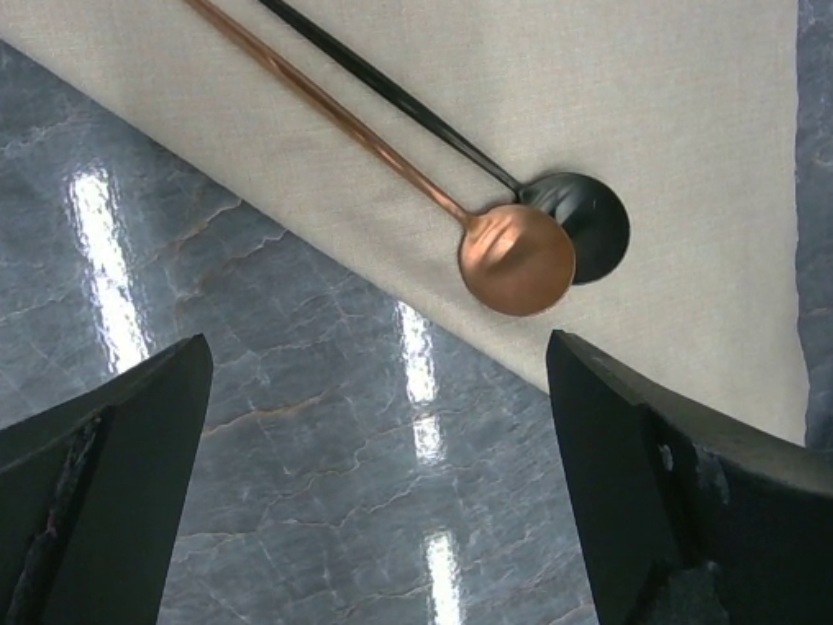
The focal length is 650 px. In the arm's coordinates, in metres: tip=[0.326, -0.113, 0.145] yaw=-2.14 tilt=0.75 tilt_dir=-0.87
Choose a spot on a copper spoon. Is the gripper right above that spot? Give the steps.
Copper spoon: at (515, 251)
Spot straight below the gripper: (297, 261)
Error right in the image: about 0.093 m
Error up in the image: about 0.003 m
Image right, in the arm's axes = (cos(yaw), sin(yaw)) = (cos(-2.14), sin(-2.14)) = (-0.539, -0.842)
Image up, in the arm's axes = (-sin(yaw), cos(yaw)) = (0.842, -0.539)
Move = error right * image right + error up * image up = 0.093 * (-0.539, -0.842) + 0.003 * (0.842, -0.539) = (-0.048, -0.080) m
Target = tip + move = (0.326, -0.113) + (-0.048, -0.080) = (0.278, -0.193) m
Distance to move = sqrt((-0.048)^2 + (-0.080)^2) = 0.093 m
Lined up (within 0.02 m)? 0.093 >= 0.02, so no
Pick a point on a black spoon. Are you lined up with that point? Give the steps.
Black spoon: at (584, 205)
Spot straight below the gripper: (297, 261)
Error right in the image: about 0.126 m
Error up in the image: about 0.022 m
Image right, in the arm's axes = (cos(yaw), sin(yaw)) = (cos(-2.14), sin(-2.14)) = (-0.539, -0.842)
Image up, in the arm's axes = (-sin(yaw), cos(yaw)) = (0.842, -0.539)
Move = error right * image right + error up * image up = 0.126 * (-0.539, -0.842) + 0.022 * (0.842, -0.539) = (-0.049, -0.118) m
Target = tip + move = (0.326, -0.113) + (-0.049, -0.118) = (0.277, -0.231) m
Distance to move = sqrt((-0.049)^2 + (-0.118)^2) = 0.128 m
Lined up (within 0.02 m)? 0.128 >= 0.02, so no
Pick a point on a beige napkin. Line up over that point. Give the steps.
Beige napkin: at (596, 25)
Spot straight below the gripper: (297, 261)
Error right in the image: about 0.137 m
Error up in the image: about 0.103 m
Image right, in the arm's axes = (cos(yaw), sin(yaw)) = (cos(-2.14), sin(-2.14)) = (-0.539, -0.842)
Image up, in the arm's axes = (-sin(yaw), cos(yaw)) = (0.842, -0.539)
Move = error right * image right + error up * image up = 0.137 * (-0.539, -0.842) + 0.103 * (0.842, -0.539) = (0.013, -0.171) m
Target = tip + move = (0.326, -0.113) + (0.013, -0.171) = (0.339, -0.284) m
Distance to move = sqrt(0.013^2 + (-0.171)^2) = 0.171 m
Already lined up (within 0.02 m)? 0.171 >= 0.02, so no
